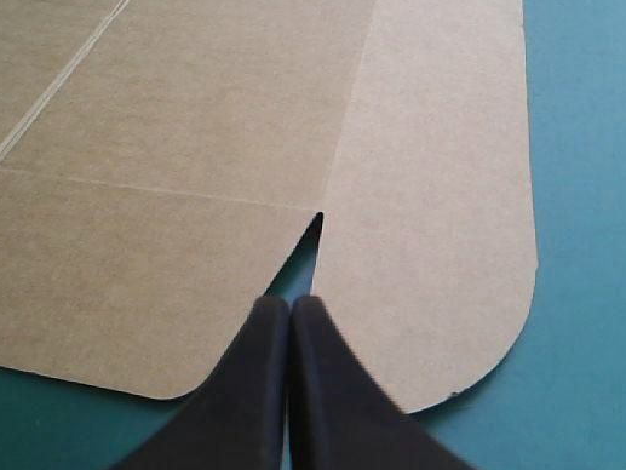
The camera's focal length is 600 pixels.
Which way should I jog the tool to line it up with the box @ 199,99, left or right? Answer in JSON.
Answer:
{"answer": "left"}
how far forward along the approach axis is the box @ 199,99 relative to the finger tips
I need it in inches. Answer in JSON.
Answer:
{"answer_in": 9.8}
